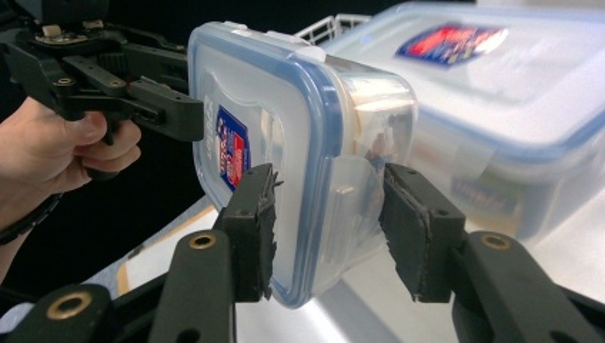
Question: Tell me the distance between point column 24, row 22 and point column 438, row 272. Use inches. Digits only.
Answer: 9.6

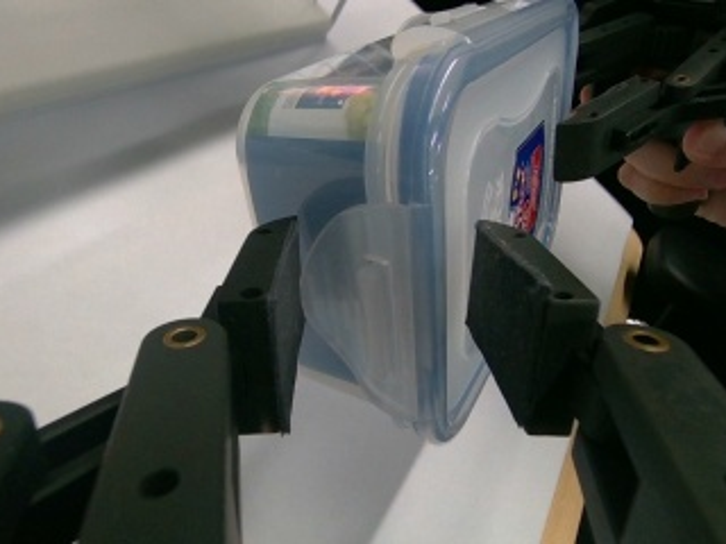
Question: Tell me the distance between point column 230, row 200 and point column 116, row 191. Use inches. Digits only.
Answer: 1.8

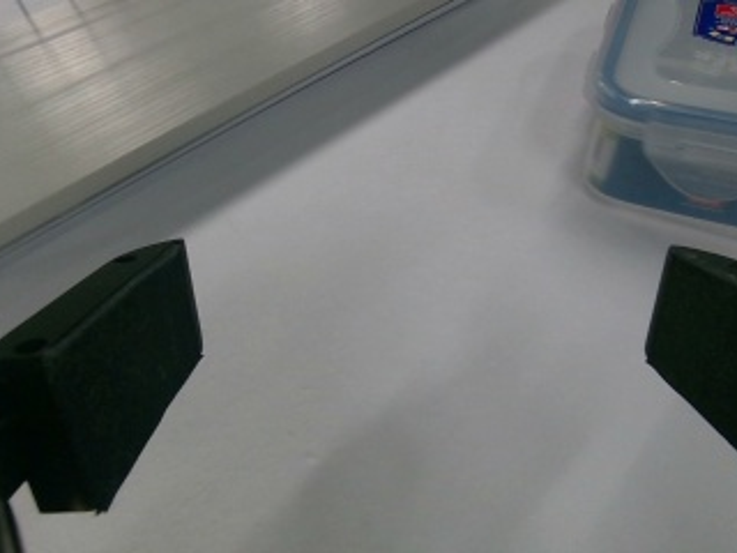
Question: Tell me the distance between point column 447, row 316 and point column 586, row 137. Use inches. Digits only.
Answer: 4.8

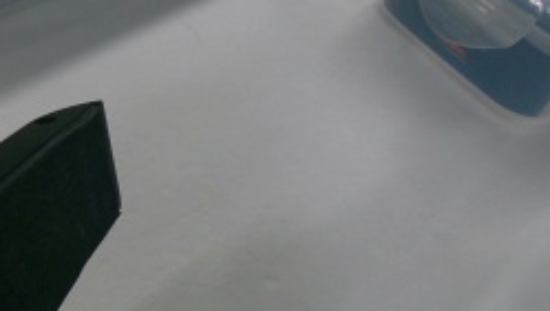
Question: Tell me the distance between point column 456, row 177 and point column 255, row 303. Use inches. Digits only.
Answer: 3.0

